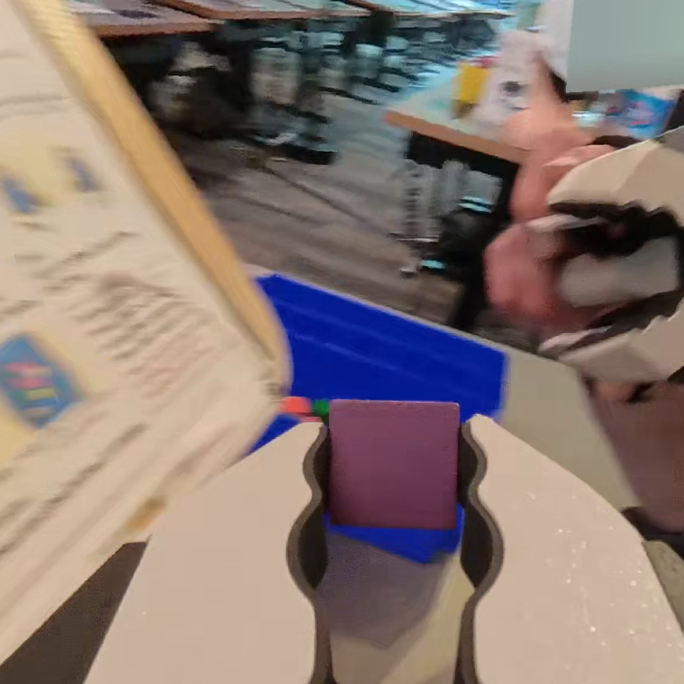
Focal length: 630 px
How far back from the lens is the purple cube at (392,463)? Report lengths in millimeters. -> About 117 millimeters.
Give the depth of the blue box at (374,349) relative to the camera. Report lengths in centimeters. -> Estimated at 63.4 centimeters.
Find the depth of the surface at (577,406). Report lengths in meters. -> The camera is 0.743 meters from the surface at (577,406).
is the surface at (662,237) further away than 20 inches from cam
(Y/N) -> N
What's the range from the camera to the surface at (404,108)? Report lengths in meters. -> Roughly 1.930 meters.
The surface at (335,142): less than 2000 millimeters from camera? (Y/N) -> N
